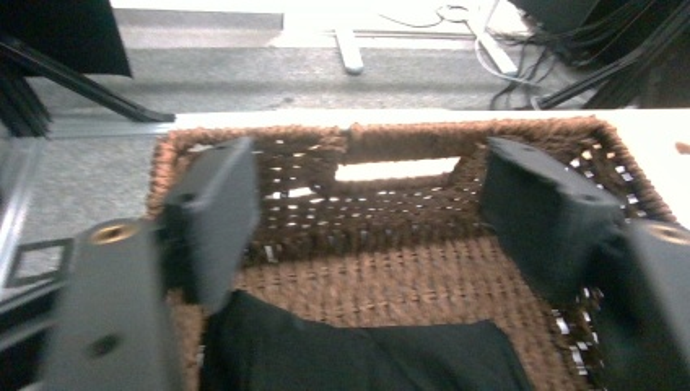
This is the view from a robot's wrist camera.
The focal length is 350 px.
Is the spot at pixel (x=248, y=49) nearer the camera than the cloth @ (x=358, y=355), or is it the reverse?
The cloth @ (x=358, y=355)
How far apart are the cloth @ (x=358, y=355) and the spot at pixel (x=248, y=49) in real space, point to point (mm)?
1462 mm
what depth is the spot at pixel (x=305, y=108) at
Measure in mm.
1302 mm
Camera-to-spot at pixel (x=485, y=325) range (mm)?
241 mm
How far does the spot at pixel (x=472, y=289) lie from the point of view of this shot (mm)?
264 mm
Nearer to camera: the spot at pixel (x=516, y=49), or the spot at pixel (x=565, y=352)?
The spot at pixel (x=565, y=352)
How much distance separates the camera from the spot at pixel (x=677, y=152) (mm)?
464 mm
